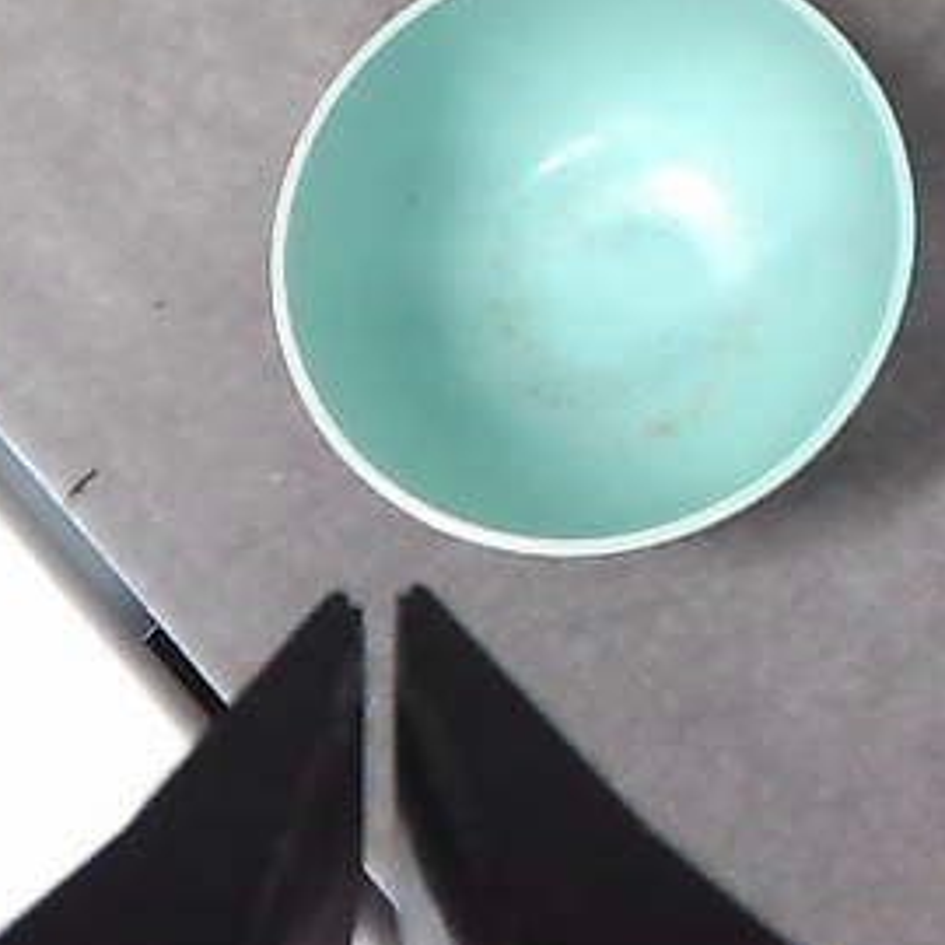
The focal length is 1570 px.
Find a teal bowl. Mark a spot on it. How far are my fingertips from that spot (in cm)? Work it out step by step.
Where the fingertips would meet: at (383, 643), depth ≈ 12.3 cm
Teal bowl: at (596, 218), depth ≈ 34.9 cm
Ahead = object depth - fingertip depth = 34.9 - 12.3 = 22.6 cm
Right of the fingertips ≈ 4.9 cm
Down from the fingertips ≈ -4.0 cm
Distance = sqrt(ahead^2 + right^2 + down^2) = sqrt(22.6^2 + 4.9^2 + (-4.0)^2) = 23.5 cm
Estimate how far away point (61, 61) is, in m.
0.409
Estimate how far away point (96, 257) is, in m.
0.389
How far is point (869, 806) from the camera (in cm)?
29.8
